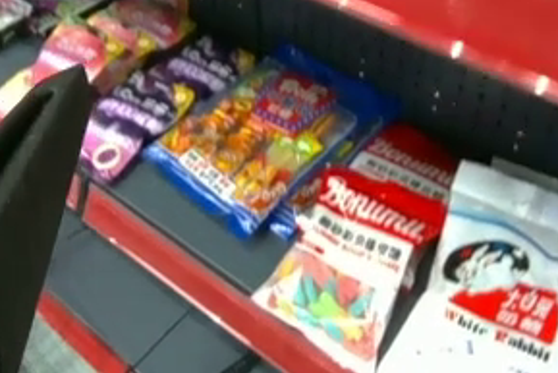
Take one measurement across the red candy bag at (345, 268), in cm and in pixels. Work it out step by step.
Actual size ≈ 16.6 cm
Endpoints: (311, 341), (386, 181)
Apparent size = √((386 - 311)² + (341 - 181)²) = 177 px
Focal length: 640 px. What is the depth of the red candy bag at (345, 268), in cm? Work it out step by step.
Depth = focal length · actual size / apparent size = 640 · 16.6 / 177 = 60.0 cm
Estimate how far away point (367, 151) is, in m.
0.70
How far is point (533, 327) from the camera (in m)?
0.53
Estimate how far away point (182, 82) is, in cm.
78.6
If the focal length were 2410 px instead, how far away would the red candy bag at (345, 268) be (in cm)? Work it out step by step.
Depth = focal length · actual size / apparent size = 2410 · 16.6 / 177 = 226.0 cm
